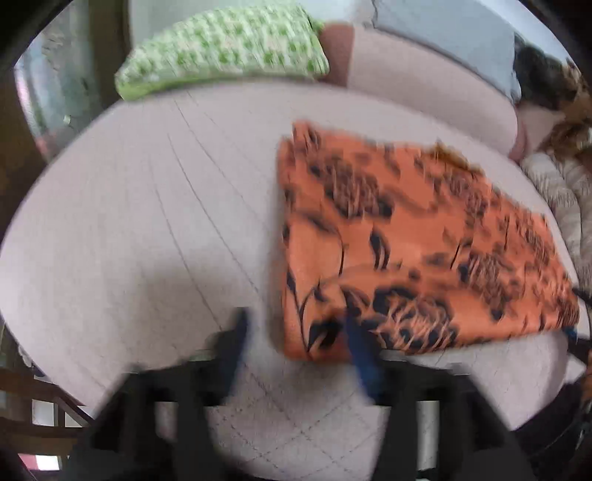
how far away is the spot at (x=333, y=363) from the camera in this shot
A rough figure will do. Answer: Around 14 centimeters
What's the as-the-crow-flies distance from the pale quilted cushion at (x=148, y=222) to the pinkish bolster at (x=426, y=85)? A rough figure will do. Answer: Around 72 centimeters
depth from camera for the spot at (x=406, y=198)
A rough figure will do. Answer: Around 19 centimeters
the pale quilted cushion at (x=148, y=222) or the pinkish bolster at (x=426, y=85) nearer to camera Answer: The pale quilted cushion
What's the distance from my viewpoint to the spot at (x=155, y=134)? A rough figure will do. Answer: Around 27 centimeters
How far back from the lens is the spot at (x=249, y=424)? A rough figure will do. Answer: Around 12 centimeters
camera to the spot at (x=115, y=145) distance pls
A rough figure will do. Answer: Around 26 centimeters
